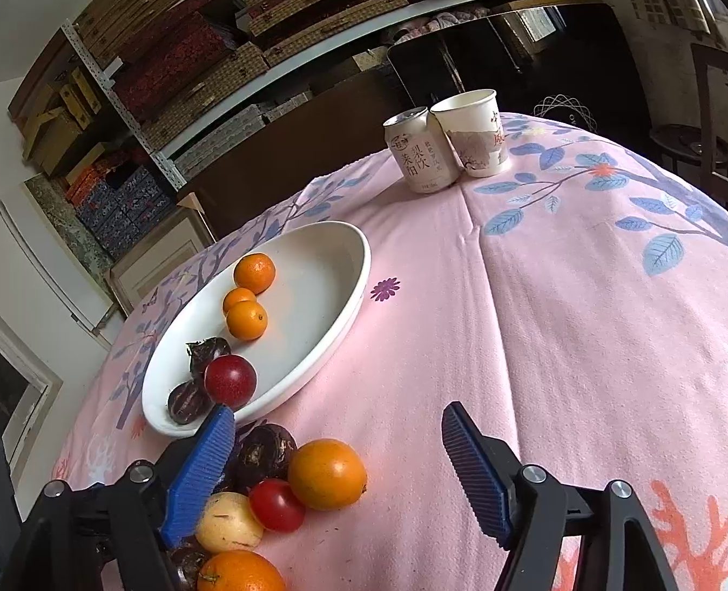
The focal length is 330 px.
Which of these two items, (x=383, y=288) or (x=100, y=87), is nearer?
(x=383, y=288)

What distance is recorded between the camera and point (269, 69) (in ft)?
3.00

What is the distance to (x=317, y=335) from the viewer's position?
25.2 cm

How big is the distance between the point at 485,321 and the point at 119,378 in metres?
0.51

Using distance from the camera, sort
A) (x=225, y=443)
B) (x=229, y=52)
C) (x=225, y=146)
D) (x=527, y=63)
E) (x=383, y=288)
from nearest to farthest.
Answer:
(x=225, y=443)
(x=383, y=288)
(x=229, y=52)
(x=225, y=146)
(x=527, y=63)

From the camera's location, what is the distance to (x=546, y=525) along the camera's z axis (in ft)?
0.17

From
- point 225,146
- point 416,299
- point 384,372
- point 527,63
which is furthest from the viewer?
point 527,63

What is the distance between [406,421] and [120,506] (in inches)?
5.72

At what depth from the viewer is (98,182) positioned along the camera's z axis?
1.12m

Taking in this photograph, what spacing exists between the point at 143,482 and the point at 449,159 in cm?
37.0

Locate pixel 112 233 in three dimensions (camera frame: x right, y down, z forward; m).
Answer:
(-1.201, -0.329, 1.255)

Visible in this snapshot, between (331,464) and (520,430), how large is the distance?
9.0cm

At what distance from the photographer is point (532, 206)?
24.6cm

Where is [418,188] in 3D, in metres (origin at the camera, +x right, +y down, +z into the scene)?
(0.062, -0.122, 0.360)

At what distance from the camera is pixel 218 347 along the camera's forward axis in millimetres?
268

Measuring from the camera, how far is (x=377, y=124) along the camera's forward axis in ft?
3.37

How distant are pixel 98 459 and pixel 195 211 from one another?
103.8 cm

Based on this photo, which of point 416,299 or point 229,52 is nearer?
point 416,299

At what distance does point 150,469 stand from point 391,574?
112 mm

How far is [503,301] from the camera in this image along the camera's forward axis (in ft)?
0.65

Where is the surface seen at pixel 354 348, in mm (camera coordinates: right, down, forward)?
(-6, 37, 231)

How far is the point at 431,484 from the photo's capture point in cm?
13.6

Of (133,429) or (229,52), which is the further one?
(229,52)
